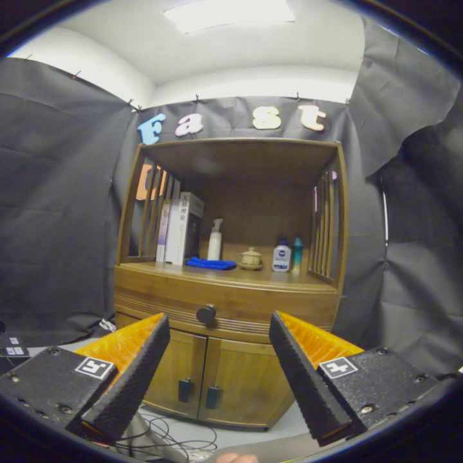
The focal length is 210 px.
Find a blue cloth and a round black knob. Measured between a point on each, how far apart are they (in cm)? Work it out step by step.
Blue cloth: pixel (197, 262), depth ≈ 66.0 cm
Round black knob: pixel (206, 314), depth ≈ 38.2 cm
Offset in the image plane ≈ 9.1 cm
Depth offset = 66.0 - 38.2 = 27.8 cm
Distance = √(offset in the image plane² + depth offset²) = √(9.1² + 27.8²) = 29.3 cm
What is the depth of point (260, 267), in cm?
75.0
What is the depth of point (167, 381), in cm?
42.2
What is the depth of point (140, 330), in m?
0.11
